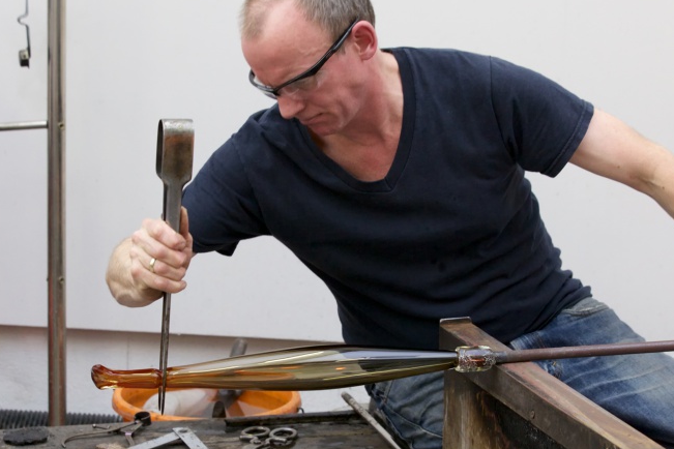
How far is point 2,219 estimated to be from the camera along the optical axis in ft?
9.81

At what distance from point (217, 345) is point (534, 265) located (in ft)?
3.94

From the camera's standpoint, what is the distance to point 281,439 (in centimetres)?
214

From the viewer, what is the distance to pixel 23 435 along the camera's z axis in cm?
209

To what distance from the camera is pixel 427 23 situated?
282 cm

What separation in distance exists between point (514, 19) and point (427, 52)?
70 centimetres

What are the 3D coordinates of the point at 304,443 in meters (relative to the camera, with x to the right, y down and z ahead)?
(-0.07, 0.49, 2.16)

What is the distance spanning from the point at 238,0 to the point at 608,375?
1.54 meters

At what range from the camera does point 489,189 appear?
6.95ft

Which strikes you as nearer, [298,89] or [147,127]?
[298,89]

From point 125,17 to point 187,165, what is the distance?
5.29 feet

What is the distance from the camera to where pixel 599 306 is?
7.45 feet

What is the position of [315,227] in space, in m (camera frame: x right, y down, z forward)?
(-0.05, 0.01, 2.12)

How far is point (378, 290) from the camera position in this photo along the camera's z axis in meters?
2.15

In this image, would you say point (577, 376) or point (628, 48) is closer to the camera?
point (577, 376)

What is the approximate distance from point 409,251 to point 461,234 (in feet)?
0.39

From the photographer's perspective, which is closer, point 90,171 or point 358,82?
point 358,82

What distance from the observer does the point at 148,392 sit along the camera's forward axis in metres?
2.59

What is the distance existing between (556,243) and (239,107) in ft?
3.36

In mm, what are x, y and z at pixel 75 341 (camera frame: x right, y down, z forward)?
(-830, 372, 3056)

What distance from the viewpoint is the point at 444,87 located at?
213 centimetres
